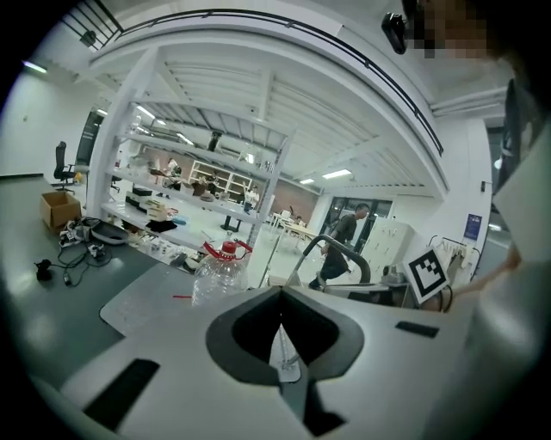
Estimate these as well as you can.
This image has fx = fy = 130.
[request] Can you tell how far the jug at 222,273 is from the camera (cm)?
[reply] The camera is 44.0 centimeters from the jug at 222,273.
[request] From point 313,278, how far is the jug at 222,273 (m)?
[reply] They're about 2.534 meters apart.
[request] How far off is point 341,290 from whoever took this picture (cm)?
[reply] It's about 18.0 centimeters away.
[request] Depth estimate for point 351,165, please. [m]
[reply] The depth is 2.987 meters.
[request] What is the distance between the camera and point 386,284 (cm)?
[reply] I'd estimate 16.9 centimeters.
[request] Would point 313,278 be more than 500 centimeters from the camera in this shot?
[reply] No.
